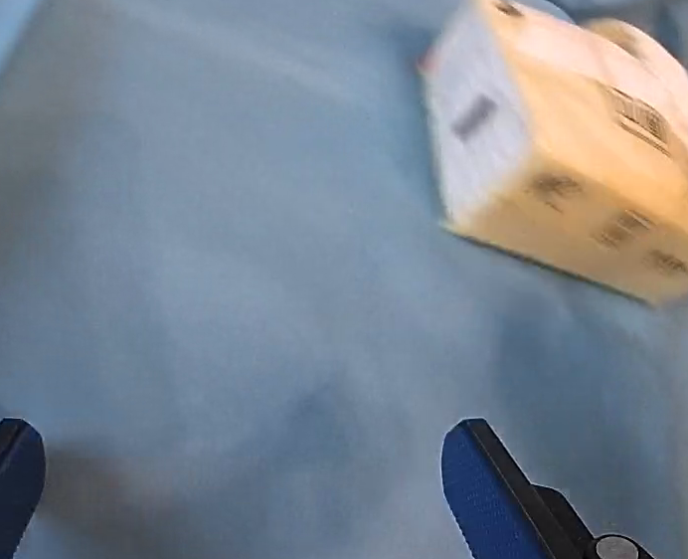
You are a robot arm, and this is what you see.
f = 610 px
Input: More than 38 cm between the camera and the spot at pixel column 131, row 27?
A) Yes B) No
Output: B
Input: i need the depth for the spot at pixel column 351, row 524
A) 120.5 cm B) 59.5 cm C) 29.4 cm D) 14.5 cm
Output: D
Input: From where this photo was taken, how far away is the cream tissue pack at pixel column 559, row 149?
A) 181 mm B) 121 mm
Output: A
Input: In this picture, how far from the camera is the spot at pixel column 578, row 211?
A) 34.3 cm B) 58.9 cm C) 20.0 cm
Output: C
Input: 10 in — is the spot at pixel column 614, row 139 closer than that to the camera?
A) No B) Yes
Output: B
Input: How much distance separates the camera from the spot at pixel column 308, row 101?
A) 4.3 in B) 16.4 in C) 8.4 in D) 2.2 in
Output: C
